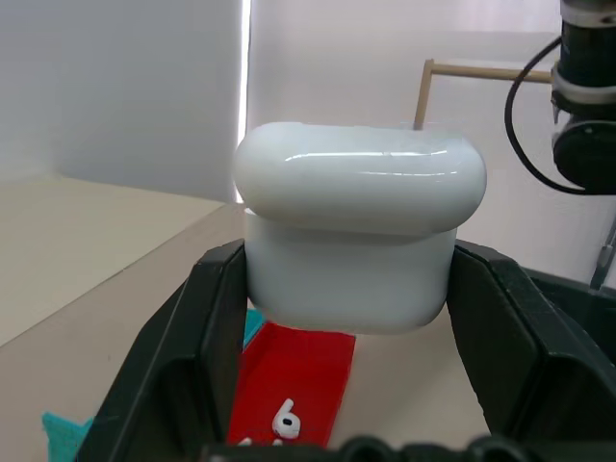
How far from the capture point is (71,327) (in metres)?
0.347

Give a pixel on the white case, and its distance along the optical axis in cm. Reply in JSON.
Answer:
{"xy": [359, 226], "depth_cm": 7.8}

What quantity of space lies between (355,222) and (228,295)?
3.0 cm

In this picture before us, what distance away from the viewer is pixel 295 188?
0.073 m

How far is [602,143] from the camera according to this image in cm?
26.5

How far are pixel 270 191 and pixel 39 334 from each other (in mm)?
360

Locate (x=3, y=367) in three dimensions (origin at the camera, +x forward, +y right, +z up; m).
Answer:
(0.289, -0.235, -0.104)

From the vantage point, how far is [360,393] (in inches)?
11.57

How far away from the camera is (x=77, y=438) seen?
0.203 meters

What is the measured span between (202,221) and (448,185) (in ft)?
2.121

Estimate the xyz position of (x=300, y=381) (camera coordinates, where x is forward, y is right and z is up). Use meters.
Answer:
(0.296, -0.006, -0.117)

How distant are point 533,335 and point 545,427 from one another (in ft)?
0.054

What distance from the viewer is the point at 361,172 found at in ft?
0.238

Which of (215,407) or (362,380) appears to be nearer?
(215,407)

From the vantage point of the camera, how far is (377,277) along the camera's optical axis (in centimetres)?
8.6

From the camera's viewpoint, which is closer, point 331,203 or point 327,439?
point 331,203

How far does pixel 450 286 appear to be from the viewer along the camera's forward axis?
0.304 feet

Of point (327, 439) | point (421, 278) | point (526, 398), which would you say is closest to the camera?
point (526, 398)
